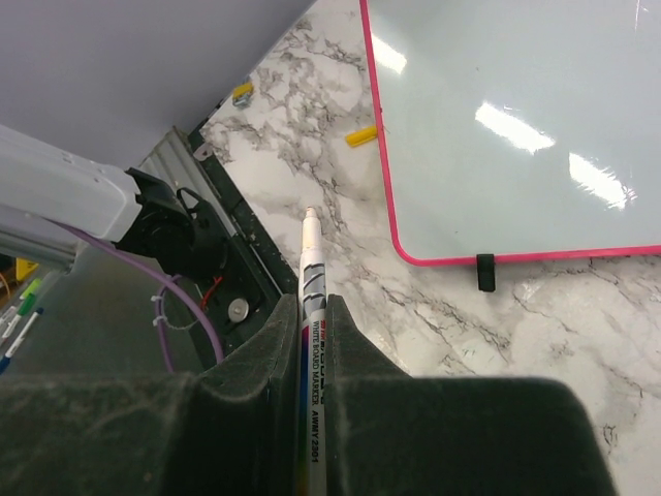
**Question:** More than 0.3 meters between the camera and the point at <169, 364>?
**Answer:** yes

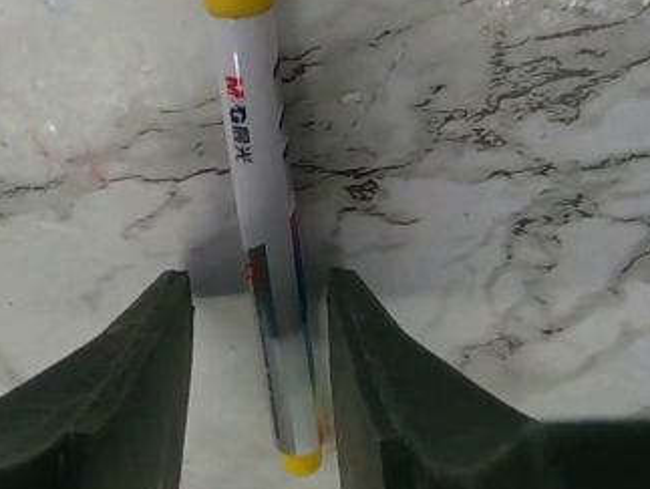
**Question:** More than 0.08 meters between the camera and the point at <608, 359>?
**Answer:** yes

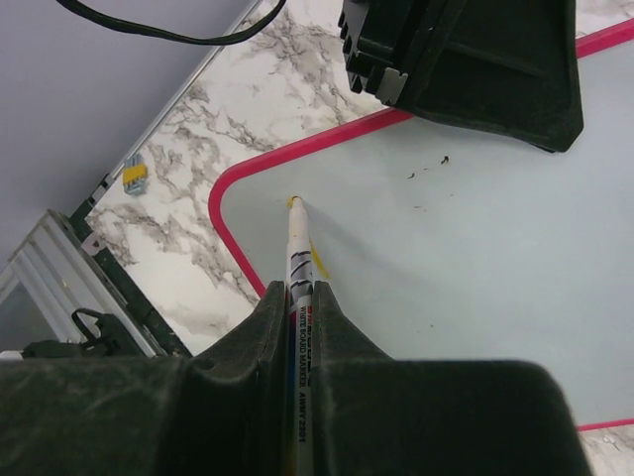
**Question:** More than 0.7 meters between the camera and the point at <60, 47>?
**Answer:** no

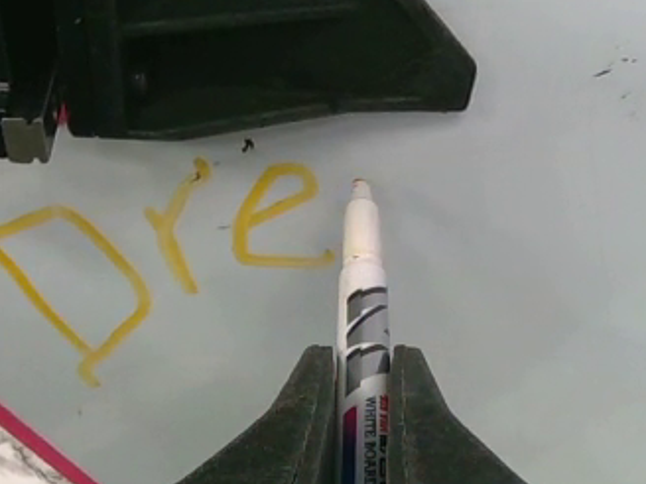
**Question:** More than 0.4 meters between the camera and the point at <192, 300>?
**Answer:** no

